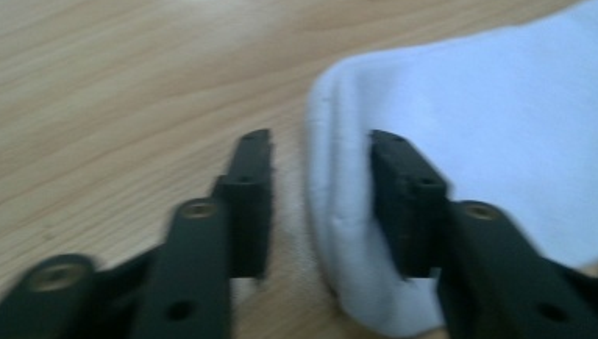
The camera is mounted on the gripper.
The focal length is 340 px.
Q: nearer the camera? the point at (509, 167) or the point at (186, 133)
A: The point at (509, 167)
Q: nearer the camera? the point at (500, 14) or the sock at (500, 136)
A: The sock at (500, 136)
Q: nearer the camera? the point at (89, 242) or the point at (344, 21)
A: The point at (89, 242)
Q: Measure the sock at (500, 136) to the point at (186, 133), straight line. I need it in centimetres.
A: 10.7 centimeters
Q: depth from camera for the point at (194, 57)
I need it in centimetres.
A: 13.6 centimeters
Q: Judge whether the point at (595, 94) lies more than 20 centimeters away from the camera.
A: No
Q: Distance, the point at (500, 14) to the point at (89, 242)? I need it in centimetres.
A: 17.9 centimeters
